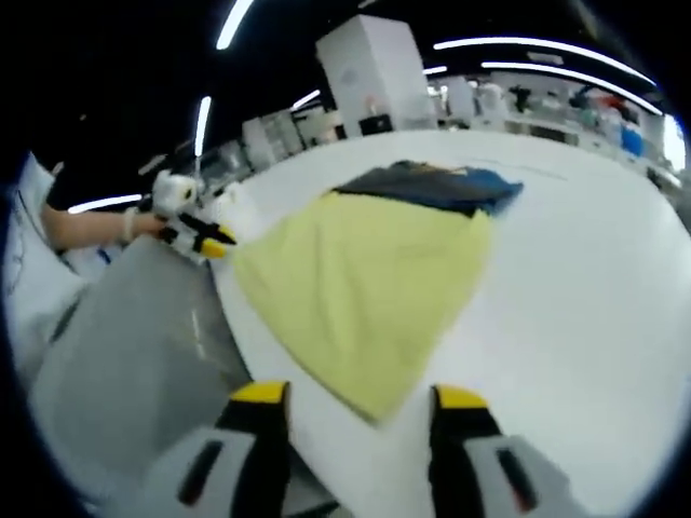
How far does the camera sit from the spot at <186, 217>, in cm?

31.9 cm.

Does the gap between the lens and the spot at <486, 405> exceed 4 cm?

Yes.

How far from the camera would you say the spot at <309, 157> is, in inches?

46.2 in.

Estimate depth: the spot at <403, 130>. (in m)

2.348 m.

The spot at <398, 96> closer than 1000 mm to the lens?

No.

